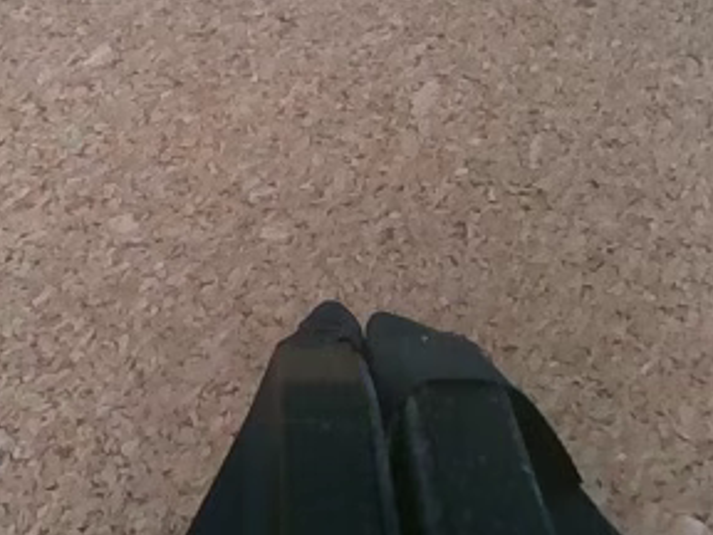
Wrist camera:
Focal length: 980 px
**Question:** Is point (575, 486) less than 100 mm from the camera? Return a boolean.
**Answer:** True

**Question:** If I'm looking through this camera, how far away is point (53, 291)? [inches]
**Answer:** 4.5

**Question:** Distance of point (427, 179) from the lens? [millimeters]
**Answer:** 128

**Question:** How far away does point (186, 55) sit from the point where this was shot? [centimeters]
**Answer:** 14.4

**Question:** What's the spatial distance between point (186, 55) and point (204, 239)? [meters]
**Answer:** 0.038

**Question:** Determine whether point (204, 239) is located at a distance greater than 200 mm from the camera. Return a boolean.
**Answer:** False

